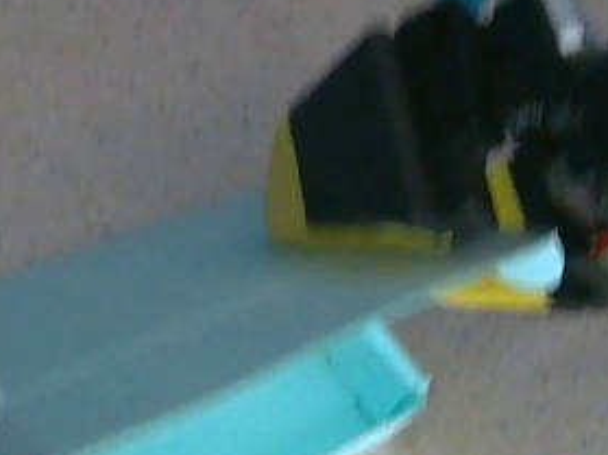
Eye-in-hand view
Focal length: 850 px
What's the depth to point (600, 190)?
around 22.2 cm
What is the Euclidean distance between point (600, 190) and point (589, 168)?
around 0.9 cm
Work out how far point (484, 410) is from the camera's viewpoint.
around 35.7 cm
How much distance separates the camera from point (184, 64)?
around 44.3 cm
